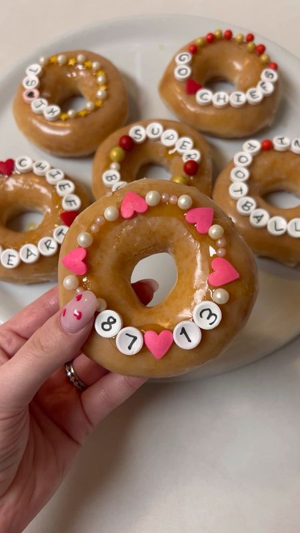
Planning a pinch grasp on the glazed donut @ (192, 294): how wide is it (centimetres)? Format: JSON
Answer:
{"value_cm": 8.8}
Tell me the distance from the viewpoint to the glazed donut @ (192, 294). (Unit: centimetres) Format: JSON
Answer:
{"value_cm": 32.1}
